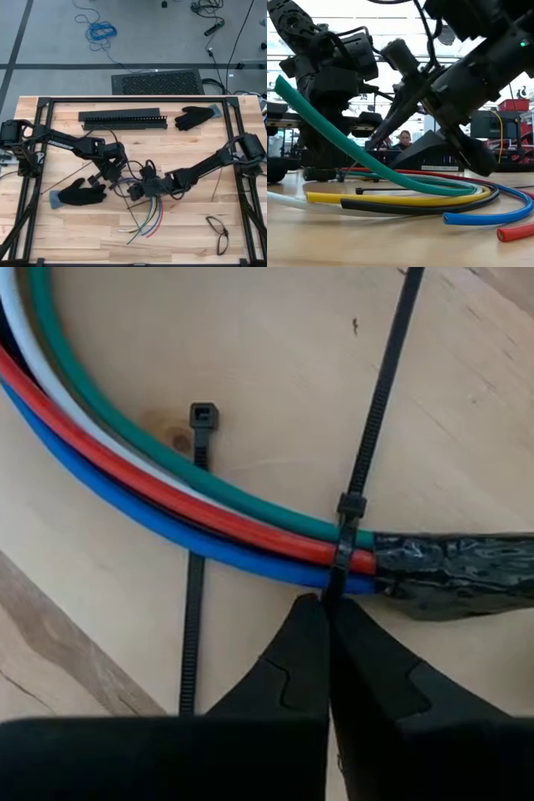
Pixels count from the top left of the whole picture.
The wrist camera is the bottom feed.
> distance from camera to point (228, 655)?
11.5 centimetres.
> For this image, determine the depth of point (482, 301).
12.1 centimetres.
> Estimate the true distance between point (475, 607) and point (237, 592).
5.5 centimetres.
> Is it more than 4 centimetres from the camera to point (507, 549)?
Yes.
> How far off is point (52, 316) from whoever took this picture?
12.6 centimetres.
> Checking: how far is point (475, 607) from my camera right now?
10.4 centimetres.
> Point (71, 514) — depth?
12.4 centimetres.
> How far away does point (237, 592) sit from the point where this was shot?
11.7 centimetres.
